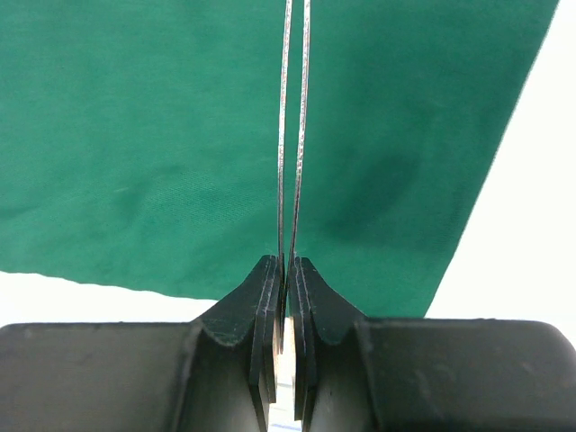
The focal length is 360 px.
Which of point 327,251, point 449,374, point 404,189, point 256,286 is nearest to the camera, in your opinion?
point 449,374

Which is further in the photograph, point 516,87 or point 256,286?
point 516,87

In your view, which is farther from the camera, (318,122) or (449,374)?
(318,122)

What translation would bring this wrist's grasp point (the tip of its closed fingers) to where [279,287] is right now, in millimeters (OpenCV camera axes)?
(1, 5, -33)

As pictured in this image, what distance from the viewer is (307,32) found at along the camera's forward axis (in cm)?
13.5

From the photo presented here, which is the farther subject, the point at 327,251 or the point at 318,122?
the point at 327,251

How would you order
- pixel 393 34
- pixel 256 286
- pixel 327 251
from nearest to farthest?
pixel 256 286
pixel 393 34
pixel 327 251

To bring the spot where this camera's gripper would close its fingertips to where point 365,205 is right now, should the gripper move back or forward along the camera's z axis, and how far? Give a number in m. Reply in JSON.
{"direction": "forward", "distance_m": 0.019}

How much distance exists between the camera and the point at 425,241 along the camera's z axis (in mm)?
174

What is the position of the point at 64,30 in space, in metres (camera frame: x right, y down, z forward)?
(-0.091, -0.076, 0.144)

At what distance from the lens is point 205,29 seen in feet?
0.455

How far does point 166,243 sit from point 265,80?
101 mm

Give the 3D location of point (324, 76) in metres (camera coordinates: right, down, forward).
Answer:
(0.015, -0.056, 0.142)

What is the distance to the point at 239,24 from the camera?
0.137m

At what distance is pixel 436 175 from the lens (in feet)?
0.517

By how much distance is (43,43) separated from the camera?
0.148 meters

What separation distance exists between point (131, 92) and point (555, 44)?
0.556ft

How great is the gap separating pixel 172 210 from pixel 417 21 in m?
0.137

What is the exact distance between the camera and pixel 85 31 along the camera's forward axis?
0.471ft

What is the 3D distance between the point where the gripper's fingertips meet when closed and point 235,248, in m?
0.045

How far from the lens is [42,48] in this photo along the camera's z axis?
0.488 feet

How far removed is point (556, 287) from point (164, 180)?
0.684ft

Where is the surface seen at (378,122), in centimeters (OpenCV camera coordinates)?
(3.9, -3.9, 14.9)

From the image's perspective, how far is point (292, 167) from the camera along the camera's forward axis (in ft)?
0.529

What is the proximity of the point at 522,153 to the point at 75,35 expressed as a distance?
19.5 centimetres

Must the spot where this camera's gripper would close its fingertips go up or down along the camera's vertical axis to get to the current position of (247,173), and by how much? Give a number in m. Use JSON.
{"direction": "up", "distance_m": 0.038}

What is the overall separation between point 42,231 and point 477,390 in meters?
0.226
